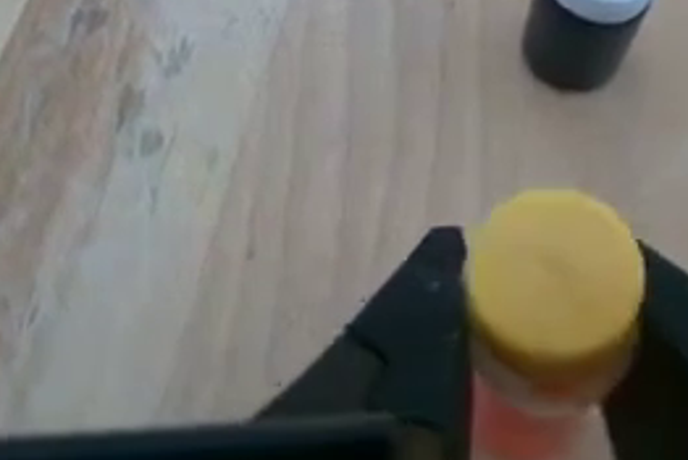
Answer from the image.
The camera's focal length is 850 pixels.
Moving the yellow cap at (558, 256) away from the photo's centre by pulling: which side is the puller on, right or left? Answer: right
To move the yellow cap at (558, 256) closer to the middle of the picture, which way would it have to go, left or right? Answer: left
